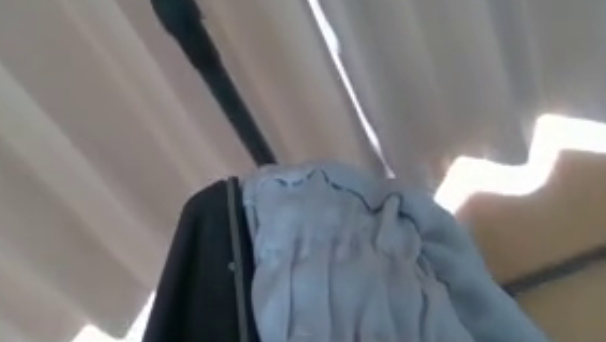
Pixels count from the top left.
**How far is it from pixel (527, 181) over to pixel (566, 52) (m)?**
roughly 0.253 m

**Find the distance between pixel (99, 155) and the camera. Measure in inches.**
Around 40.8 in.

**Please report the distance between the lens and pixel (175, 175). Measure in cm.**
Depth: 110.3 cm.

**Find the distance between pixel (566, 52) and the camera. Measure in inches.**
Roughly 44.4 in from the viewpoint.

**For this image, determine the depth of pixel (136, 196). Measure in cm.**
Pixel (136, 196) sits about 111.9 cm away.

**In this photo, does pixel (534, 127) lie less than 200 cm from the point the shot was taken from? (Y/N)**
Y

